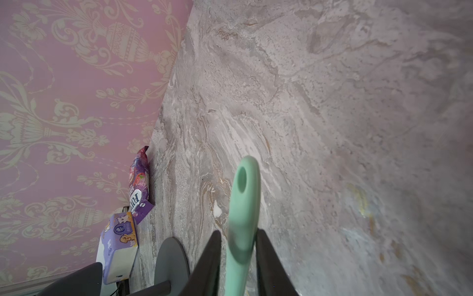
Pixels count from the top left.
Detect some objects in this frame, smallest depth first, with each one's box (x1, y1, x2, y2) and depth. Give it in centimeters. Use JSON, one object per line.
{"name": "dark gray round object", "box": [154, 237, 190, 296], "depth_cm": 28.1}
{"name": "purple snack bag", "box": [129, 146, 154, 224], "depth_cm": 41.5}
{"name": "purple and yellow box", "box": [101, 212, 138, 284], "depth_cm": 43.0}

